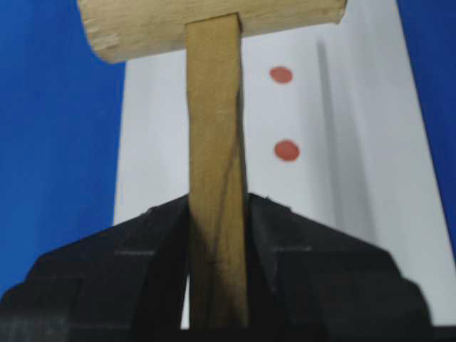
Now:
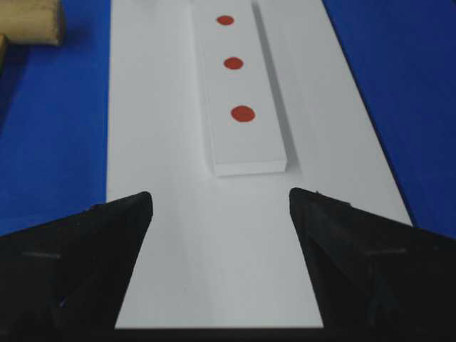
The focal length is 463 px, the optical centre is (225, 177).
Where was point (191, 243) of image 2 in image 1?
out of view
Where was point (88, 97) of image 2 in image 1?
[80, 185]
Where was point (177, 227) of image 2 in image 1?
out of view
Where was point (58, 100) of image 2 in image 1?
[39, 188]
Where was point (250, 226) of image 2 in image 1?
out of view
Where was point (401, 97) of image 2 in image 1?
out of view
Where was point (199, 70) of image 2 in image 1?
hidden
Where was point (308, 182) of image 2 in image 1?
out of view
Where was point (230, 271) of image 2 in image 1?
out of view
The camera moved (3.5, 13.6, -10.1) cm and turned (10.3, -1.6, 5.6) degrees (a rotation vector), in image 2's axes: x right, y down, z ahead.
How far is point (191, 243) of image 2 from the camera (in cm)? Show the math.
Same point in image 1: out of view, so can't triangulate
Depth ≈ 32.7 cm
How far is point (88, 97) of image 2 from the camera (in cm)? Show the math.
Same point in image 1: (80, 185)
Lens distortion: small
With the camera's turn undone = (80, 185) rotated by (-10.3, 1.6, -5.6) degrees = (97, 283)
Parallax in y = 283 - 97 = 186 px
Pixels from centre = 283 - 177 = 106 px
Depth = (focal length · move down - pixels from centre · move ahead) / parallax = (463 · 13.6 - 106 · (-10.1)) / 186 = (6296.8 - (-1070.6)) / 186 = 7367.4 / 186 = 39.6 cm
